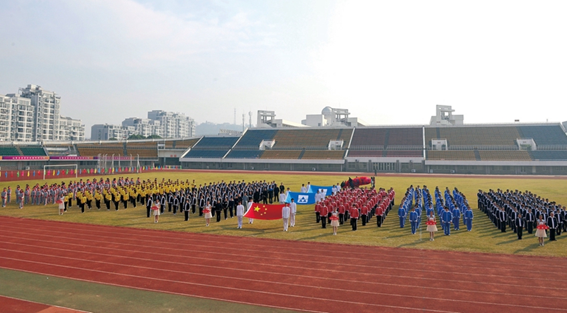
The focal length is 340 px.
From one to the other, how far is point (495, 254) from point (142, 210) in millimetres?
18835

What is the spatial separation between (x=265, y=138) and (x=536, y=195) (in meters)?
57.0

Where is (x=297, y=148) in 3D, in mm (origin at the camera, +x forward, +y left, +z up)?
(72188, -2902, 1628)

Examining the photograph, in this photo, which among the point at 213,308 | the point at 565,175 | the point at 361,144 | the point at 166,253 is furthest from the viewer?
the point at 361,144

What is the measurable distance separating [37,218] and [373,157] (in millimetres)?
53400

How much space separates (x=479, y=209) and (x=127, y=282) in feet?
68.8

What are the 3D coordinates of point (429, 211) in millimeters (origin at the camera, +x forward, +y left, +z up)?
(16750, -7177, -2710)

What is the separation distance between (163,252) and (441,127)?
69481mm

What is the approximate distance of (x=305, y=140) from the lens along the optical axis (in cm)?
7450

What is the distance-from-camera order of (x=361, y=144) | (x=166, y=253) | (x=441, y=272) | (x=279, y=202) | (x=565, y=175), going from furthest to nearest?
(x=361, y=144) > (x=565, y=175) > (x=279, y=202) > (x=166, y=253) > (x=441, y=272)

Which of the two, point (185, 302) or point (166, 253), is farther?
point (166, 253)

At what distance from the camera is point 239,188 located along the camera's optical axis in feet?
78.2

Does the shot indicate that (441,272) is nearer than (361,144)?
Yes

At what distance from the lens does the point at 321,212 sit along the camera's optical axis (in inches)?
649

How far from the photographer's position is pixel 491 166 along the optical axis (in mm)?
56000

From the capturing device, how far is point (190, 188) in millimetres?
27281

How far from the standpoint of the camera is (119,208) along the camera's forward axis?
73.7 feet

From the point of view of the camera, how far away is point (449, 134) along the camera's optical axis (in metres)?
67.1

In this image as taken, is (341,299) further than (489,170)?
No

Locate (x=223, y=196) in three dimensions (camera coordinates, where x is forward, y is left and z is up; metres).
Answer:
(19.34, 3.39, -2.29)

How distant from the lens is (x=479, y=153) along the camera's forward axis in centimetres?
5928

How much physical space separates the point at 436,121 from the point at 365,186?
45729 millimetres

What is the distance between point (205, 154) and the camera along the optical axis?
7538 cm
